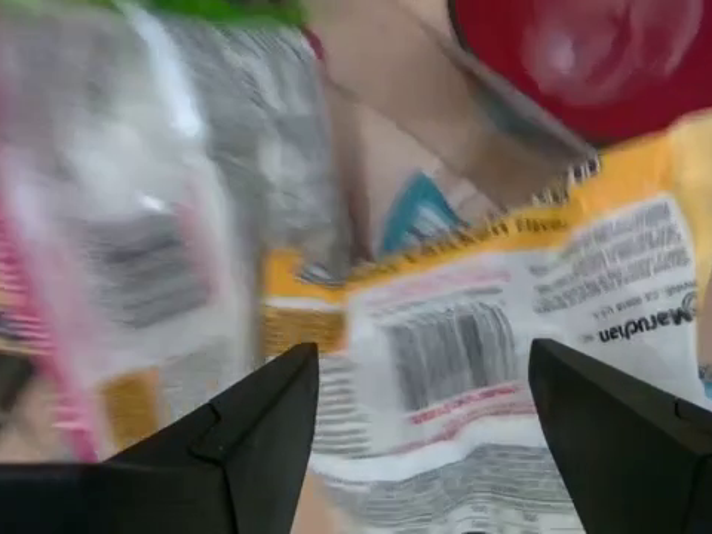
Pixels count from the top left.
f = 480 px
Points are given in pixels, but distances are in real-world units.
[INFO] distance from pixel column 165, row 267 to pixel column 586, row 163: 10.9 cm
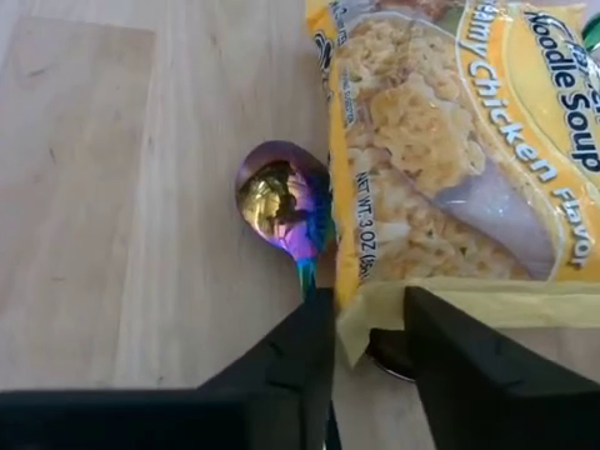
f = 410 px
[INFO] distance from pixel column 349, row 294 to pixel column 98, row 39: 14.1 cm
